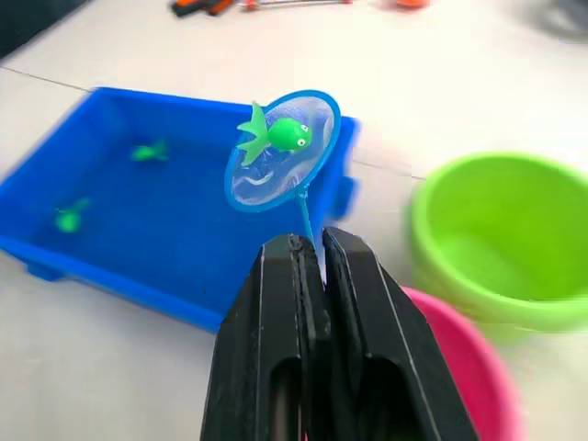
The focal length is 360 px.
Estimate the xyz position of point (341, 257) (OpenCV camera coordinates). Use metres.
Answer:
(0.010, 0.008, 0.073)

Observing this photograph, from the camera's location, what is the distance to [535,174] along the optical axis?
234mm

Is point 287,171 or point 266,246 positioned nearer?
point 266,246

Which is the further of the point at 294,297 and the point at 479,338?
the point at 479,338

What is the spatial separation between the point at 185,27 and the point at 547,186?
59.3 centimetres

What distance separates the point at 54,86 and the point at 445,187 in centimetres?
58.3

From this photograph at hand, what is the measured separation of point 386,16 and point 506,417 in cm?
53.4

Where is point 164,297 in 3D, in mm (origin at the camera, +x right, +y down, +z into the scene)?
(-93, 57, 256)

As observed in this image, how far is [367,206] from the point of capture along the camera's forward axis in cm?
31.9

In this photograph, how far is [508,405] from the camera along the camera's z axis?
0.562 ft

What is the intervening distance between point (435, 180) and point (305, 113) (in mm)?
96

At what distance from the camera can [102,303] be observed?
0.308 meters

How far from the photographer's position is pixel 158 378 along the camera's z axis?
0.265m

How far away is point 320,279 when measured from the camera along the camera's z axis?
0.072 metres

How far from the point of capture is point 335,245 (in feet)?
0.251

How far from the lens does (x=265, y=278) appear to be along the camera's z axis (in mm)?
67

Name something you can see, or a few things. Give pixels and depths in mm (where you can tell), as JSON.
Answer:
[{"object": "lime green plastic bucket", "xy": [501, 243], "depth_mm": 273}, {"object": "blue-rimmed mesh net", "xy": [277, 154]}]

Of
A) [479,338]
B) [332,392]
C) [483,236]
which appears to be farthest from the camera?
[483,236]
